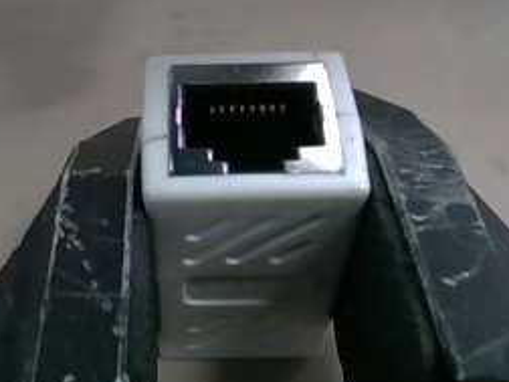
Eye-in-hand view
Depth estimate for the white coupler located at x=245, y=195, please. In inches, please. 3 in
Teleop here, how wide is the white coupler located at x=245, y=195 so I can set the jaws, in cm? 2 cm
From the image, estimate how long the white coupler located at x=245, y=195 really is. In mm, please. 34 mm
